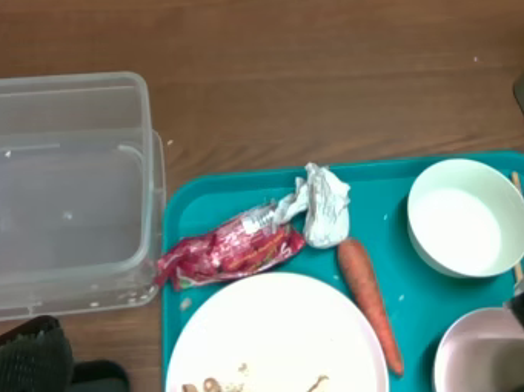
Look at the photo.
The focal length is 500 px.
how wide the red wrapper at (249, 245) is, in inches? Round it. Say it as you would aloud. two inches
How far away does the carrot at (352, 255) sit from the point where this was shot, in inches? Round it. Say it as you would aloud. eighteen inches
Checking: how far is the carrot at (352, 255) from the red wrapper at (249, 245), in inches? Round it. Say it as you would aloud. four inches
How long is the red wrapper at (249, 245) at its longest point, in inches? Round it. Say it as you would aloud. five inches
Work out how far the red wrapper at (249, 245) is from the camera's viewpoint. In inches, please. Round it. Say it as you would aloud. nineteen inches
